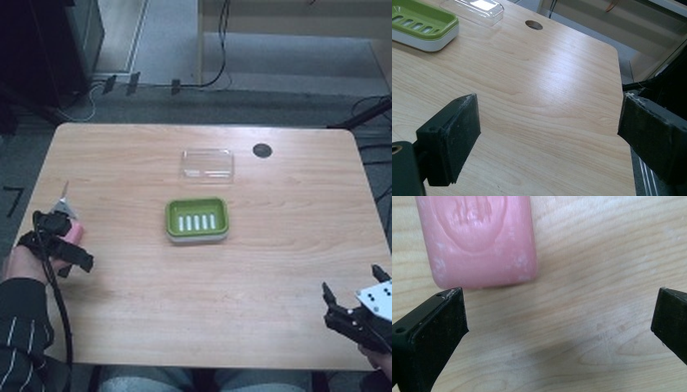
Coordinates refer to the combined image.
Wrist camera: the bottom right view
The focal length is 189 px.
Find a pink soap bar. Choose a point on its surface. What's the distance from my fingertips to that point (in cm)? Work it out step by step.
Where the fingertips would meet: pixel (555, 294), depth ≈ 11.2 cm
Pink soap bar: pixel (477, 234), depth ≈ 8.5 cm
Ahead = object depth - fingertip depth = 8.5 - 11.2 = -2.7 cm
Right of the fingertips ≈ -3.8 cm
Down from the fingertips ≈ -2.8 cm
Total distance = sqrt(ahead^2 + right^2 + down^2) = sqrt((-2.7)^2 + (-3.8)^2 + (-2.8)^2) = 5.4 cm
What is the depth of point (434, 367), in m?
0.066
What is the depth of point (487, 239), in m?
0.086
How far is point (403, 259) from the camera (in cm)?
11.6
